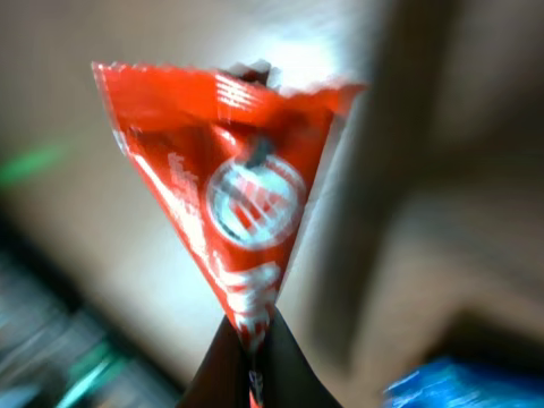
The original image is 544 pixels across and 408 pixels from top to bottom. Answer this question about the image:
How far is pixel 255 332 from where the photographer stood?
70 mm

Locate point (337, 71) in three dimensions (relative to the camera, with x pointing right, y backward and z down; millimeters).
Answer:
(17, -96, -34)

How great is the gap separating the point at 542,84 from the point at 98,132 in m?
0.15

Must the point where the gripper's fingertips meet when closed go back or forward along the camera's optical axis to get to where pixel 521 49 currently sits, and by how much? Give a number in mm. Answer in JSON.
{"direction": "back", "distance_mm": 17}

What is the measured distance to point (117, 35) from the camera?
12.3 centimetres

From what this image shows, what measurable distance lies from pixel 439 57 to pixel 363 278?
0.242 ft

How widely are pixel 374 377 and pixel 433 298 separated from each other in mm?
55

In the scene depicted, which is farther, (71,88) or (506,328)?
(71,88)

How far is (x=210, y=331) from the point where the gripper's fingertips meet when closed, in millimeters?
115

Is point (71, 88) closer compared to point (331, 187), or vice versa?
point (331, 187)

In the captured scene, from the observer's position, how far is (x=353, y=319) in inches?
5.59

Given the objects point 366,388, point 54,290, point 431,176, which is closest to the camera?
point 431,176

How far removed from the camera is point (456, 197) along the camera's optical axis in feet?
0.33

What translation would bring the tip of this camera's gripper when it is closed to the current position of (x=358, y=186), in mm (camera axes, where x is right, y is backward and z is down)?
(33, -16, -40)

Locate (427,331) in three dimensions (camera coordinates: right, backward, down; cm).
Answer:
(5.2, -12.8, 4.3)

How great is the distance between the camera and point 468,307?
4.57 inches

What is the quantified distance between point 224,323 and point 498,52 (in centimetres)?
8.2

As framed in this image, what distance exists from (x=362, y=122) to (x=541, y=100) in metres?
0.04

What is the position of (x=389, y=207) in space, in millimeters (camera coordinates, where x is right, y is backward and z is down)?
(34, -110, 1)

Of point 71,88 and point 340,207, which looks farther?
point 71,88

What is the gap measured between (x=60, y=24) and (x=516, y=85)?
0.485 feet

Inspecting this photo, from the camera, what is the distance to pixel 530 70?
0.08 meters

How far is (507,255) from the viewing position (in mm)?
102

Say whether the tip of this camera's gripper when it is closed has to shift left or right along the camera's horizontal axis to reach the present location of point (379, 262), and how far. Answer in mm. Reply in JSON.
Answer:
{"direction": "right", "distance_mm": 42}

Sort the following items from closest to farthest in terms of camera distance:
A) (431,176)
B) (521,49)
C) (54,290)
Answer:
1. (521,49)
2. (431,176)
3. (54,290)

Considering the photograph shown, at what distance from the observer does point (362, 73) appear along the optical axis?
0.09 metres

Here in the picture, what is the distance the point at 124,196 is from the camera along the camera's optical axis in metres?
0.17
